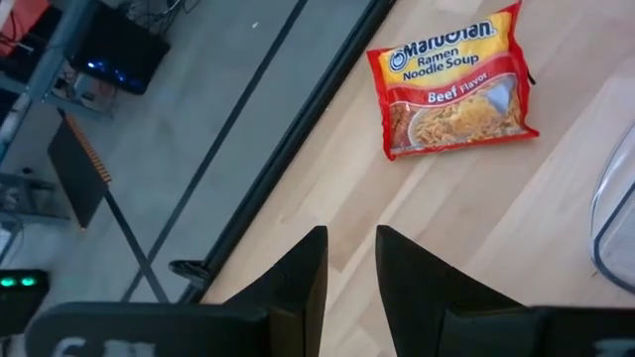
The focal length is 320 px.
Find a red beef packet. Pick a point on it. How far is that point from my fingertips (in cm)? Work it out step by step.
Where the fingertips would meet: at (350, 237), depth ≈ 11.0 cm
Red beef packet: at (451, 84), depth ≈ 29.4 cm
Ahead = object depth − fingertip depth = 29.4 − 11.0 = 18.4 cm
Right of the fingertips ≈ 11.1 cm
Down from the fingertips ≈ -10.8 cm
Straight-line distance = √(ahead² + right² + down²) = √(18.4² + 11.1² + (-10.8)²) = 24.1 cm
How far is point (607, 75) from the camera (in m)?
0.27
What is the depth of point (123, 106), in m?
2.74
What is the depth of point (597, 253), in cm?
24.7
